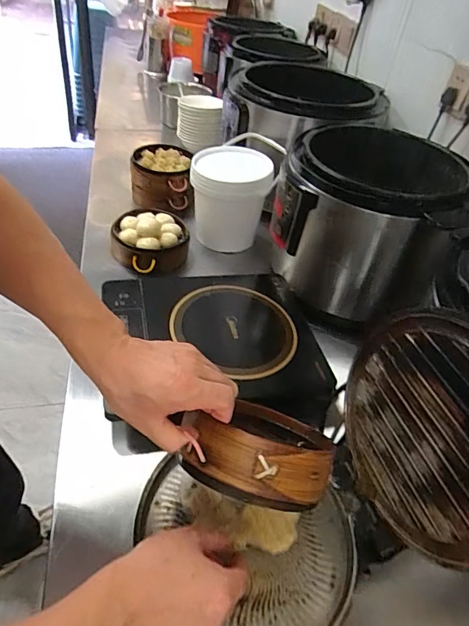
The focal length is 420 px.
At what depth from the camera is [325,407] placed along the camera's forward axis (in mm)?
672

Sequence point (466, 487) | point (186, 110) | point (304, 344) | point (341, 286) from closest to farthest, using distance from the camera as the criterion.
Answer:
point (466, 487)
point (304, 344)
point (341, 286)
point (186, 110)

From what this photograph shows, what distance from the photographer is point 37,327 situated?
5.748ft

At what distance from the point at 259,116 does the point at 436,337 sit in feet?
2.287

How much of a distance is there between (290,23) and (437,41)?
43.33 inches

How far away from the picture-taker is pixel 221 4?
220.1 cm

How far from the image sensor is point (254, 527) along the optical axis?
0.481m

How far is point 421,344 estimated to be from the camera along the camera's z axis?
1.524 feet

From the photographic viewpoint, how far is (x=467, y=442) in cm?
41.6

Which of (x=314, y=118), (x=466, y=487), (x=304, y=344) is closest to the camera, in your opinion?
(x=466, y=487)

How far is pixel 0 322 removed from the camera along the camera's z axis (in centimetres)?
177.5

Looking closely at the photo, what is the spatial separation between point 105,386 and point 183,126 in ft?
3.444

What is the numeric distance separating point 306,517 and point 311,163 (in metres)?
0.540

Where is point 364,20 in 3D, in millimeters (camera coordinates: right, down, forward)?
(395, -893, 1224)

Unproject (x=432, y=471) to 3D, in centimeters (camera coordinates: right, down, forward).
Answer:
(19.9, 15.7, 44.7)

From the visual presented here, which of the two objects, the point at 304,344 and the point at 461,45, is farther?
the point at 461,45

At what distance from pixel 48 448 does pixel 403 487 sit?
1.237 m

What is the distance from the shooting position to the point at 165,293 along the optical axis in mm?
816

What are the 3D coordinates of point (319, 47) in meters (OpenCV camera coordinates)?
(0.302, -0.953, 1.444)

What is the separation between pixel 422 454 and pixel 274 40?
1.530 m

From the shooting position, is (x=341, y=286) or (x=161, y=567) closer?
(x=161, y=567)

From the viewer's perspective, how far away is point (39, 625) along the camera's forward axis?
32.9 cm

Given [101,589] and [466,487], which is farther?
[466,487]
